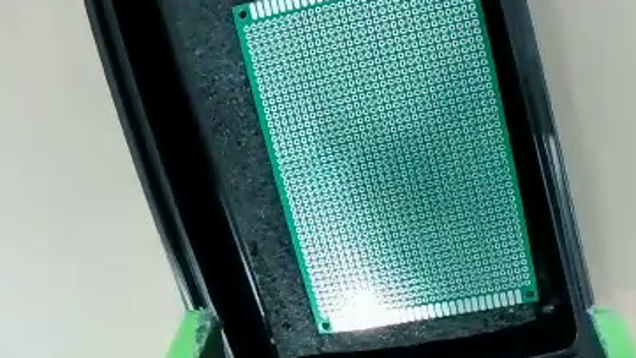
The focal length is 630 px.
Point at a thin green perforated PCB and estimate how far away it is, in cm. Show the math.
Position in the image: (372, 73)
Edge pixels: (275, 175), (505, 124)
Size in pixels = sqrt((505 - 275)**2 + (175 - 124)**2) = 236 px
Actual size ~ 8.1 cm
Distance from the camera = focal length * actual size / size in pixels = 630 * 8.1 / 236 = 21.6 cm
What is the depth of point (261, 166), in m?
0.22
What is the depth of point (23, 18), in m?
0.23
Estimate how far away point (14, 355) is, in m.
0.28
